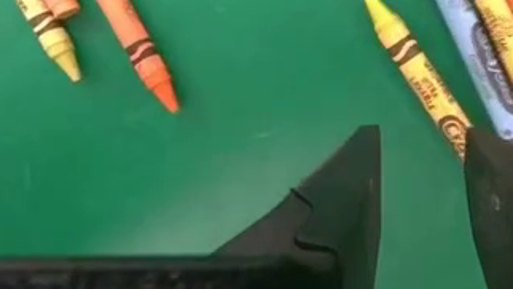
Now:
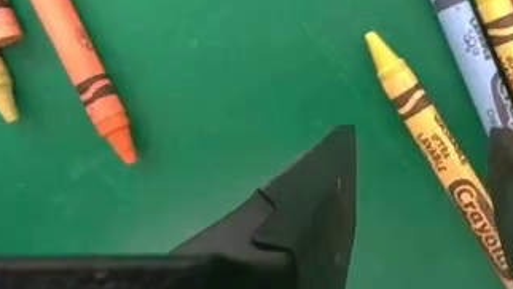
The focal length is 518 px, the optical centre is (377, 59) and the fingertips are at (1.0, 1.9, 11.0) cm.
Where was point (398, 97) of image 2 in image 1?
[392, 47]
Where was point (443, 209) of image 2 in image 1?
[436, 143]
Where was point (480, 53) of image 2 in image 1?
[461, 6]
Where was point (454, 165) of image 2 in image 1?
[442, 103]
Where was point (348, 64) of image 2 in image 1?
[349, 20]
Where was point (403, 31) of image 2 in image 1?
out of view
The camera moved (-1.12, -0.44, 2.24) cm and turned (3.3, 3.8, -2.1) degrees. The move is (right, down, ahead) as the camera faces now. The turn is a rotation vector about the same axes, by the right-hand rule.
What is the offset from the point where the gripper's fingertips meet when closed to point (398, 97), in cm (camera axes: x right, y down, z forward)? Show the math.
In image 1: (392, 47)
Lens distortion: small
Without the rotation = (392, 47) rotated by (-3.3, -3.8, 2.1) degrees = (358, 77)
Disparity in x = 358 − 398 = -40 px
Pixels from centre = 358 − 377 = -19 px
Depth = (focal length × move right − pixels from centre × move ahead) / disparity = (518 × (-1.12) − (-19) × 2.24) / (-40) = (-580.16 − (-42.56)) / (-40) = -537.6 / (-40) = 13.4 cm
Right of the camera = (x − centre x) × depth / focal length = (398 − 377) × 13.4 / 518 = 0.5 cm
Down from the camera = (y − centre y) × depth / focal length = (97 − 59) × 13.4 / 518 = 1.0 cm
From the fingertips = (right, down, depth) − fingertips = (0.5, 1.0, 13.4) − (1.0, 1.9, 11.0) = (-0.5, -0.9, 2.4) cm
Between the fingers? no
